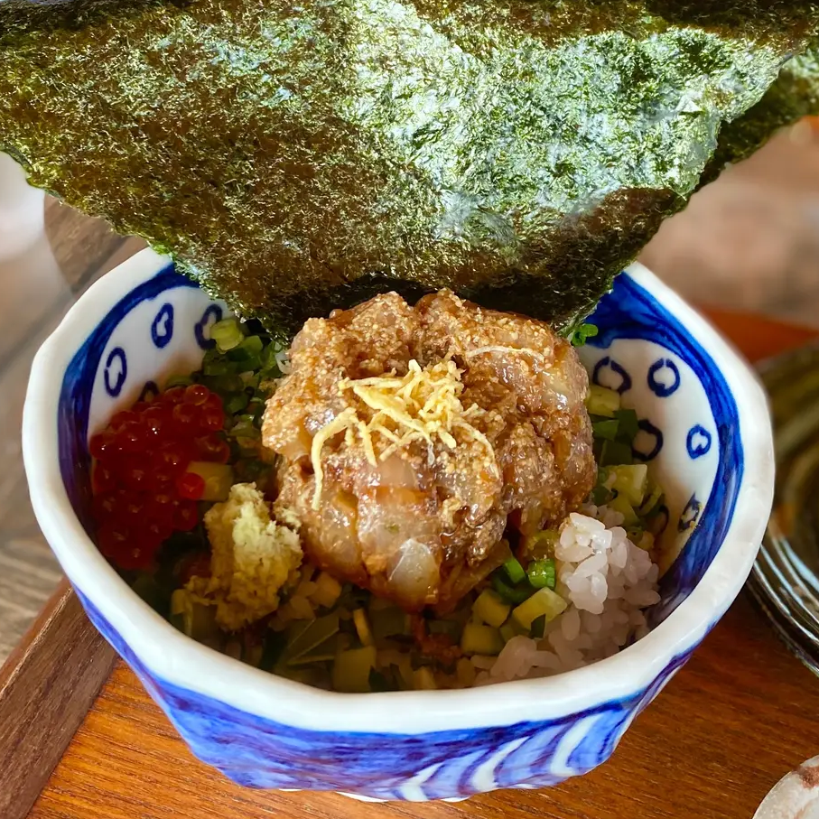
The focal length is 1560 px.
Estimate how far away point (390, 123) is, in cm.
35.0
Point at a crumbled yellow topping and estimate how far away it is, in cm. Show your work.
Location: (400, 414)
Endpoints: (311, 444), (461, 396)
Apparent size = √((461 − 311)² + (444 − 396)²) = 157 px
Real size ≈ 3.2 cm
Depth = focal length × real size ÷ apparent size = 1560 × 3.2 ÷ 157 = 31.8 cm
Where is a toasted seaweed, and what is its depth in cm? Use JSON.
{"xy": [392, 118], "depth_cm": 34.9}
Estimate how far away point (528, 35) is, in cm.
33.4
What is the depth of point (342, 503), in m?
0.315
